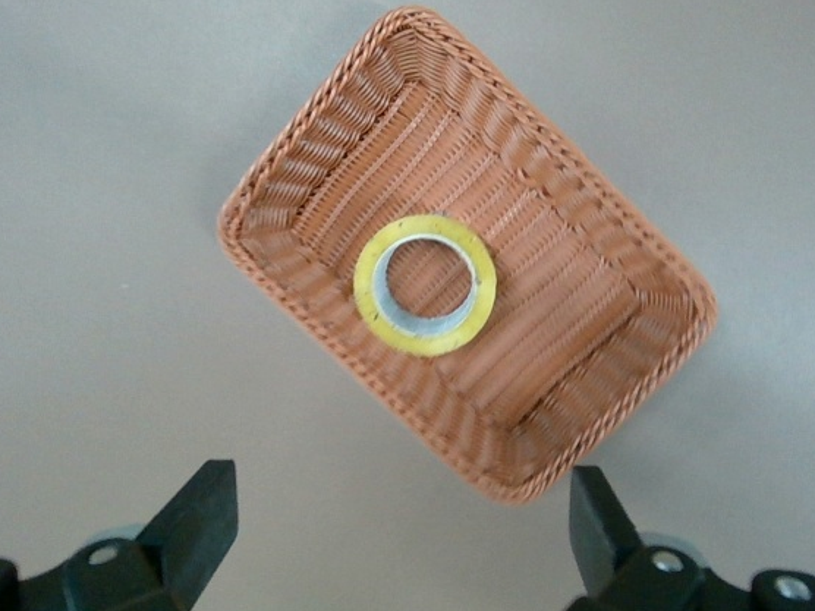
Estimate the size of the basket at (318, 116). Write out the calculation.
True span: about 34.5 cm
Edge pixels: (303, 107), (630, 413)
Span in the image = sqrt((630 - 303)^2 + (413 - 107)^2) = 448 px
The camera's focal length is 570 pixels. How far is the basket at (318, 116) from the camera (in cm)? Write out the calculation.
Distance from the camera = focal length * true span / span in the image = 570 * 34.5 / 448 = 43.9 cm
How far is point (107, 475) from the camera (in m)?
0.56
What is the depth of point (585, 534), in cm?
13.3
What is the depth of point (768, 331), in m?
0.49
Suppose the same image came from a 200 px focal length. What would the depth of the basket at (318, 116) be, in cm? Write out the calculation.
Distance from the camera = focal length * true span / span in the image = 200 * 34.5 / 448 = 15.4 cm
